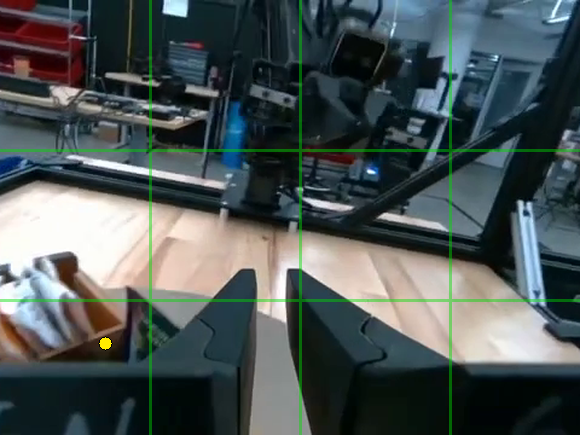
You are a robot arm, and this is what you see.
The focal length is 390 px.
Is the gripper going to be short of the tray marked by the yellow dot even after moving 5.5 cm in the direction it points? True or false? True
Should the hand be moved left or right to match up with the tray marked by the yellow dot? left
